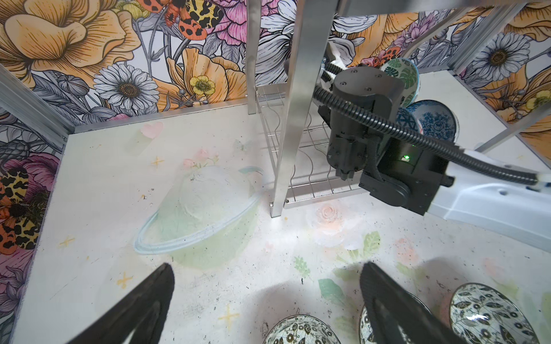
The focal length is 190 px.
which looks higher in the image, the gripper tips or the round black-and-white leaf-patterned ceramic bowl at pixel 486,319 In the image, the gripper tips appear higher than the round black-and-white leaf-patterned ceramic bowl at pixel 486,319.
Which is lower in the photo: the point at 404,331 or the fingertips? In the photo, the point at 404,331 appears lower than the fingertips.
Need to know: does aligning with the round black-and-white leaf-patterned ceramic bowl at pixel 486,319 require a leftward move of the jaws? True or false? false
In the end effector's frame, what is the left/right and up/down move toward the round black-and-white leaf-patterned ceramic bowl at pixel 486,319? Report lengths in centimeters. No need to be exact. Move 34 centimeters to the right and 25 centimeters down.
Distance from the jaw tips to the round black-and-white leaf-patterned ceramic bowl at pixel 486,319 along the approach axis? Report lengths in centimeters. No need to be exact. 10 centimeters from the fingertips.
